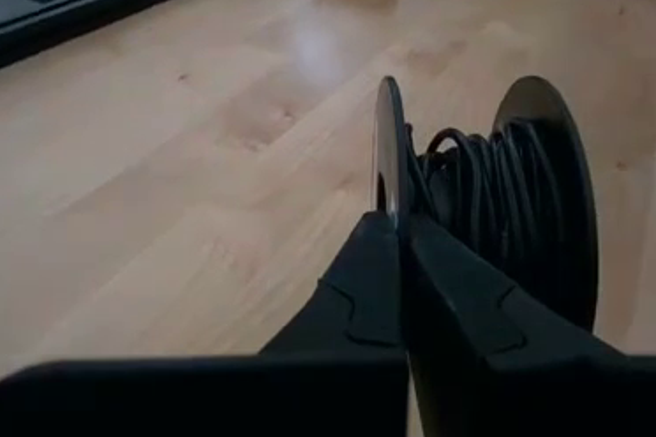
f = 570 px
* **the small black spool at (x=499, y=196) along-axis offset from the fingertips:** 0.7 in
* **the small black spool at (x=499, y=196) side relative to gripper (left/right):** Right
